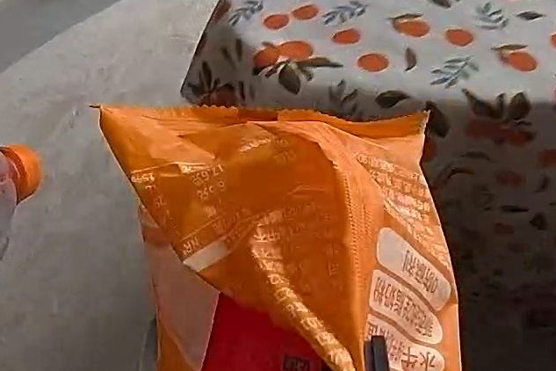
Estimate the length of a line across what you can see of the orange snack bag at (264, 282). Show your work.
Actual span ~ 8.3 cm
Edges: (154, 299), (448, 255)
Span in pixels = sqrt((448 - 154)**2 + (299 - 255)**2) = 297 px
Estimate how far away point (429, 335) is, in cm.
13.7
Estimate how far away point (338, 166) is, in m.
0.130
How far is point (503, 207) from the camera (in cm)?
43.0
